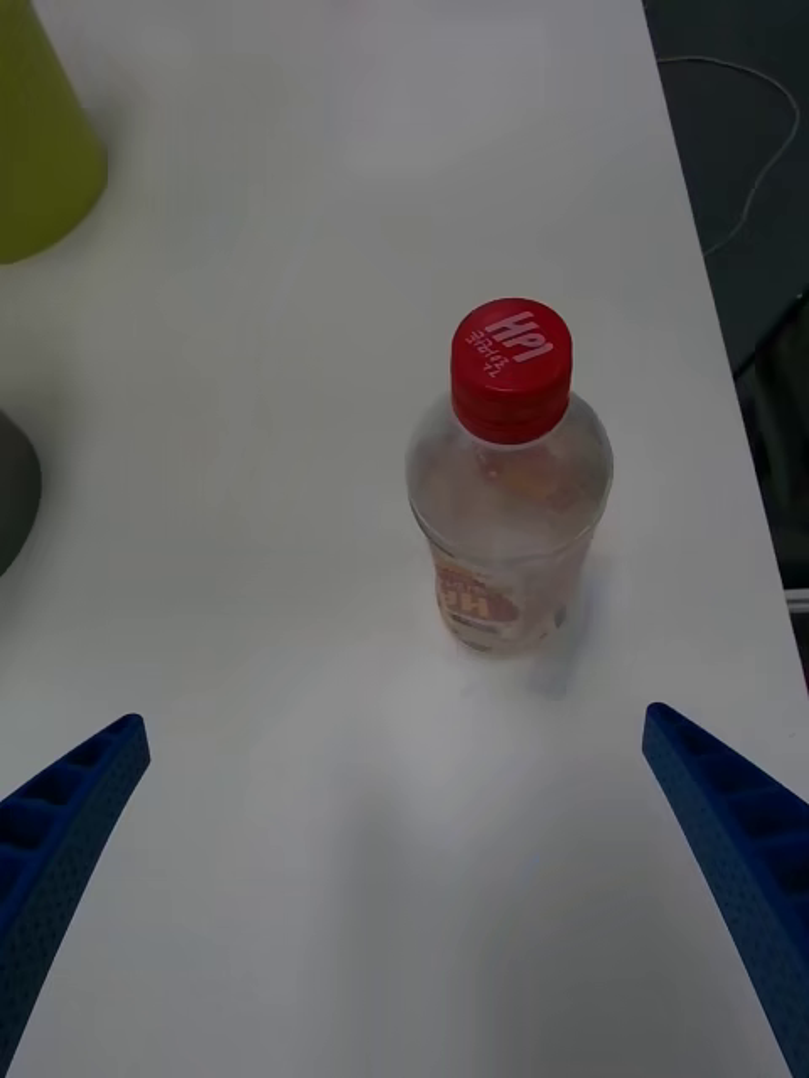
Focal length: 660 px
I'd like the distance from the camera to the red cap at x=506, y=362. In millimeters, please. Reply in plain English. From where the picture was taken, the red cap at x=506, y=362 is about 159 millimeters away.
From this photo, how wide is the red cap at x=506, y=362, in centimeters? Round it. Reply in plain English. A grasp on the red cap at x=506, y=362 requires a jaw opening of about 3 centimeters.
